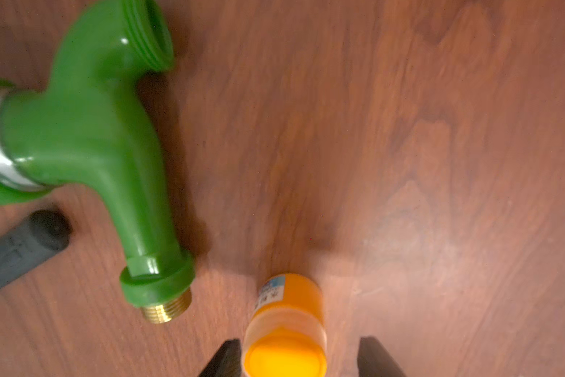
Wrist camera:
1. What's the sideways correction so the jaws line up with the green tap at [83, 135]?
Left by 6.6 centimeters.
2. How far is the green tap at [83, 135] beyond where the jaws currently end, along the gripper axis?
Approximately 1.2 centimeters.
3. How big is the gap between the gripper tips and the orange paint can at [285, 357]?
Approximately 1.2 centimeters.
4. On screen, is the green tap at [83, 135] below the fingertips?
No.
